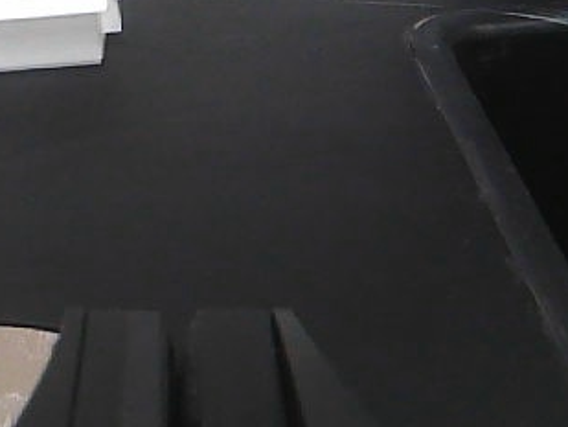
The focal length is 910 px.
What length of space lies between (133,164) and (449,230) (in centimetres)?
18.7

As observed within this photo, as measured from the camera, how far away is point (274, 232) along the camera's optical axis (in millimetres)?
495

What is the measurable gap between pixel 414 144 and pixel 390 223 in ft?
0.244

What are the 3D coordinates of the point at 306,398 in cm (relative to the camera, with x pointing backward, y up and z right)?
(-9.8, -1.9, 0.2)

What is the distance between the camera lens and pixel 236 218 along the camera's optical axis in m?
0.505

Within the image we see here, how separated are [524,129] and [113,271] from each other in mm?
367

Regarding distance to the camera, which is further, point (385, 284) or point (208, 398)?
point (385, 284)

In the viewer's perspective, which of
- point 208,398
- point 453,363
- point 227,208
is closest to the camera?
point 208,398

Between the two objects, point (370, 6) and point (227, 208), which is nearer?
point (227, 208)

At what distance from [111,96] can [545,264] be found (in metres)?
0.293

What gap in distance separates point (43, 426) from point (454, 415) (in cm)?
33.6

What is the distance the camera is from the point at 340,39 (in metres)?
0.652

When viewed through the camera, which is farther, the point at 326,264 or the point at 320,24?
the point at 320,24

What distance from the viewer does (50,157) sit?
0.551 meters

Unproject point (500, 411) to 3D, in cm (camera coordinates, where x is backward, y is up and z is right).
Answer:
(-40.8, -8.3, 9.0)

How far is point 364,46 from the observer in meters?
0.644

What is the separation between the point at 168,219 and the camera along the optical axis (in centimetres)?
50.4

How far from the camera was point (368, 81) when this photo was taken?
1.998 ft

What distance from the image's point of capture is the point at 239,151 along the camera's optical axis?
21.72 inches

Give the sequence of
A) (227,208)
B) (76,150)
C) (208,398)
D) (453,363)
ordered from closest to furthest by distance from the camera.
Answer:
(208,398)
(453,363)
(227,208)
(76,150)

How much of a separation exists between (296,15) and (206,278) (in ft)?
0.936

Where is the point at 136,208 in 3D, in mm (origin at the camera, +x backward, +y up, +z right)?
(-512, 2, -83)

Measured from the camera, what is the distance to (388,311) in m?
0.452
